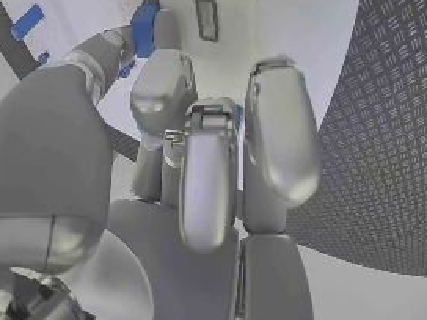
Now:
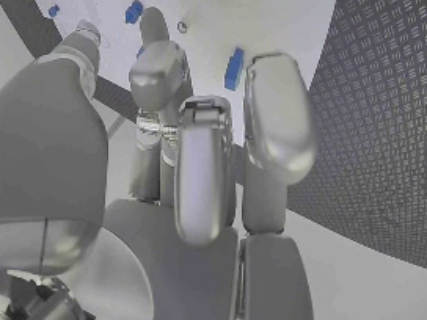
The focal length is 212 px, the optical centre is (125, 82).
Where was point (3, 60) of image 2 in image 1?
out of view
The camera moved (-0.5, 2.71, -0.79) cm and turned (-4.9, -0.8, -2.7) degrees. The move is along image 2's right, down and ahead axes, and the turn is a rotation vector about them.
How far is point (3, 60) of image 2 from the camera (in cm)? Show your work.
Same point in image 1: out of view, so can't triangulate
Estimated depth ≈ 133.2 cm
